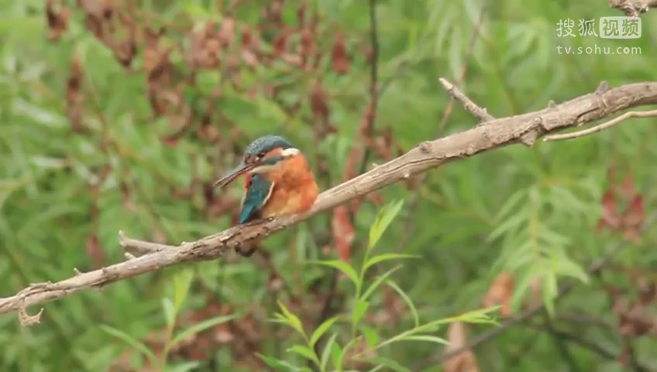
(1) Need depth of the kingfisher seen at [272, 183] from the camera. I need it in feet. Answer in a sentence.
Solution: The distance from the camera to the kingfisher seen at [272, 183] comes out to 4.6 ft.
